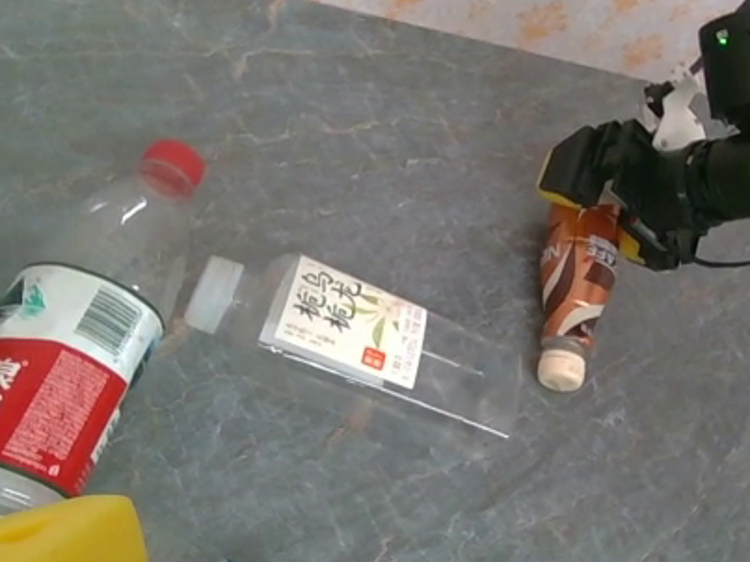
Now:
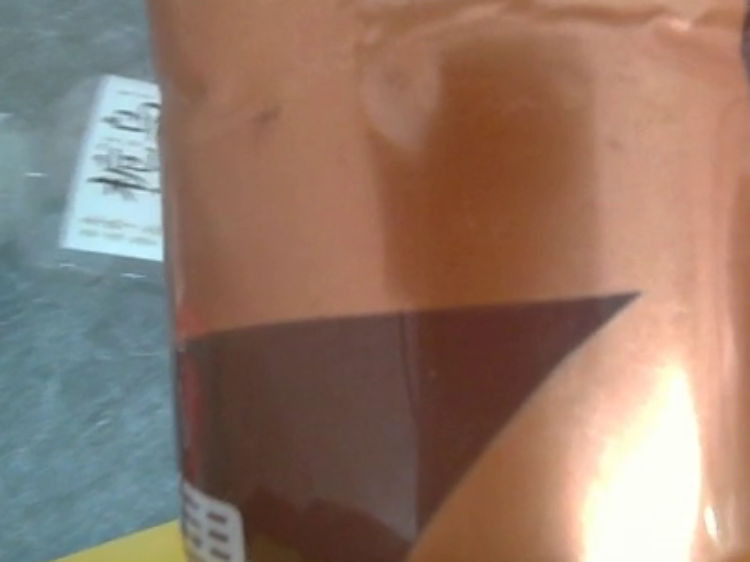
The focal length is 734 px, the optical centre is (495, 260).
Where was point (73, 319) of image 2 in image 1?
[235, 391]
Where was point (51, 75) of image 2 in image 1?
[241, 250]
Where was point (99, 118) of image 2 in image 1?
[299, 275]
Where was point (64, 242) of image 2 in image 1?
[269, 336]
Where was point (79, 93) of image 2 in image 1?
[286, 261]
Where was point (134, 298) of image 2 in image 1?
[270, 386]
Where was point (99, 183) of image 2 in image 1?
[297, 307]
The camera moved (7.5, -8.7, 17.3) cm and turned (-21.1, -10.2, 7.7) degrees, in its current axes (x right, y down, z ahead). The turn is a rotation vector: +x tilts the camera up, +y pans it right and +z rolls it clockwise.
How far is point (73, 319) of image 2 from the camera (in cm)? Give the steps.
Match in image 1: (235, 391)
Lens distortion: small
With the camera's turn undone = (235, 391) rotated by (21.1, 10.2, -7.7) degrees = (377, 142)
Disparity in x = 377 - 73 = 304 px
Pixels from centre = 377 - 495 = -118 px
Depth = (focal length × move right - pixels from centre × move ahead) / disparity = (734 × 7.5 - (-118) × 17.3) / 304 = (5505 - (-2041.4)) / 304 = 7546.4 / 304 = 24.8 cm
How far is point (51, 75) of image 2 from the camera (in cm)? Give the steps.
Match in image 1: (241, 250)
Lens distortion: small
With the camera's turn undone = (241, 250) rotated by (21.1, 10.2, -7.7) degrees = (352, 0)
Disparity in x = 352 - 51 = 301 px
Pixels from centre = 352 - 495 = -143 px
Depth = (focal length × move right - pixels from centre × move ahead) / disparity = (734 × 7.5 - (-143) × 17.3) / 301 = (5505 - (-2473.9)) / 301 = 7978.9 / 301 = 26.5 cm
